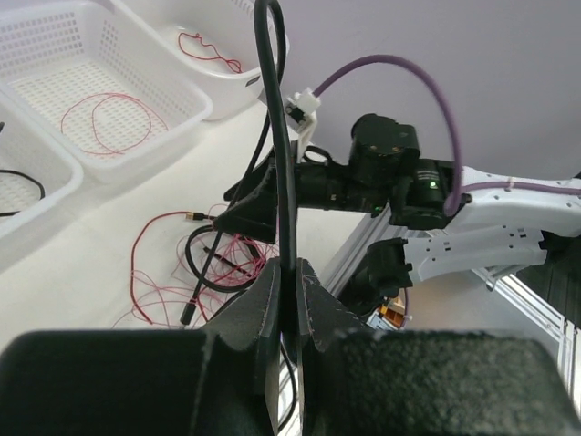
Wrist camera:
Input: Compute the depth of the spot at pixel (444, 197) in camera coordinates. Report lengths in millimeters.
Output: Its depth is about 405 mm.
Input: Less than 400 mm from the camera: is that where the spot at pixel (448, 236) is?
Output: no
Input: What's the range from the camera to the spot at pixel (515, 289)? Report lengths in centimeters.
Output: 85.5 cm or so.
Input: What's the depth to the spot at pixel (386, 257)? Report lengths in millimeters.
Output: 590 mm from the camera.
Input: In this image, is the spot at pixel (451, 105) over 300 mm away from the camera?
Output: yes
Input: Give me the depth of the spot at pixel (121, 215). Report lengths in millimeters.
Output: 606 mm.
